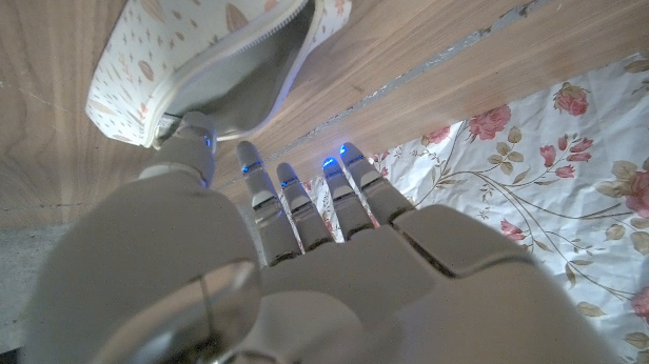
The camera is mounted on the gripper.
please estimate depth for the bag near (185, 67)
(A) 12.9 centimeters (B) 26.2 centimeters
-> (A)
Which one is closer to the lens, the spot at (76, 104) or the spot at (516, 116), in this image?
(A) the spot at (76, 104) (B) the spot at (516, 116)
-> (A)
So which is further, the spot at (134, 68) or the spot at (482, 87)?
(A) the spot at (134, 68) (B) the spot at (482, 87)
-> (B)
depth from camera for the spot at (56, 162)
(A) 26.1 centimeters (B) 136.7 centimeters (C) 78.8 centimeters (D) 45.4 centimeters
-> (A)
how far is the spot at (76, 104) from the bag near (185, 67) in real life
(A) 12.5 centimeters (B) 20.0 centimeters
-> (A)
Say which is more distant from the camera: the spot at (502, 15) or the spot at (410, 91).
(A) the spot at (502, 15) (B) the spot at (410, 91)
-> (B)
